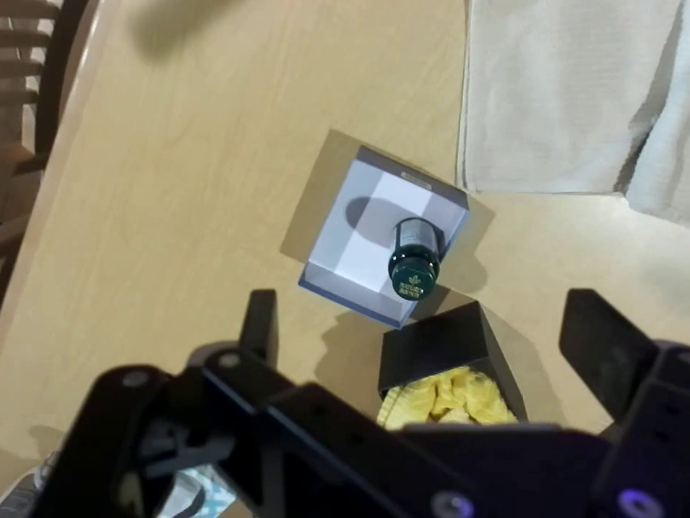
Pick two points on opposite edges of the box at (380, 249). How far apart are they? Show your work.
True size ≈ 16.7 cm
Opposite edges: (353, 310), (416, 170)
Apparent size = √((416 − 353)² + (310 − 170)²) = 154 px
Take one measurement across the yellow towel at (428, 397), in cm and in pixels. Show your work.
True size ≈ 11.8 cm
Opposite edges: (384, 400), (500, 394)
Apparent size = √((500 − 384)² + (400 − 394)²) = 116 px
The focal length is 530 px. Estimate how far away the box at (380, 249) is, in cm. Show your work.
Depth = focal length × true size ÷ apparent size = 530 × 16.7 ÷ 154 = 57.5 cm
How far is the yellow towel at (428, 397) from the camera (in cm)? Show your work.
Depth = focal length × true size ÷ apparent size = 530 × 11.8 ÷ 116 = 53.9 cm
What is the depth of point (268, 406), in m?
0.093
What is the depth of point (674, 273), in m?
0.559
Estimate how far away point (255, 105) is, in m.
0.556
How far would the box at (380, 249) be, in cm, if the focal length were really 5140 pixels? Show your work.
Depth = focal length × true size ÷ apparent size = 5140 × 16.7 ÷ 154 = 557.4 cm
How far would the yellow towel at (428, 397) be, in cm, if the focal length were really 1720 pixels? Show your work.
Depth = focal length × true size ÷ apparent size = 1720 × 11.8 ÷ 116 = 175.0 cm
